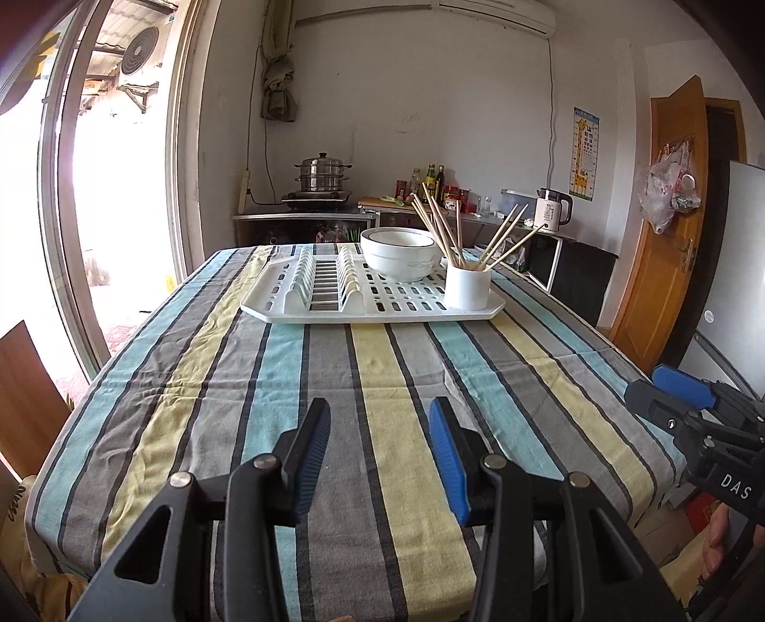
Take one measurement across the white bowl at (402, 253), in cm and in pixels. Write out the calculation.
Physical span: about 12.5 cm
Edges: (362, 249), (436, 259)
Span in the image = sqrt((436 - 362)^2 + (259 - 249)^2) = 75 px
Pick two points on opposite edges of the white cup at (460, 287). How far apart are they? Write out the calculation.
Physical span: about 6.4 cm
Edges: (445, 286), (489, 291)
Span in the image = sqrt((489 - 445)^2 + (291 - 286)^2) = 44 px
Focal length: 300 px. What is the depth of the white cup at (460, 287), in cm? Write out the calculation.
Depth = focal length * physical span / span in the image = 300 * 6.4 / 44 = 43.6 cm
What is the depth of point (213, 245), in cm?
118.7
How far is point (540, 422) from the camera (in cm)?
24.1
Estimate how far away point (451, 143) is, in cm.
150.1
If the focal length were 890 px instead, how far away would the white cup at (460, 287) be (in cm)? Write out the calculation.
Depth = focal length * physical span / span in the image = 890 * 6.4 / 44 = 129.5 cm
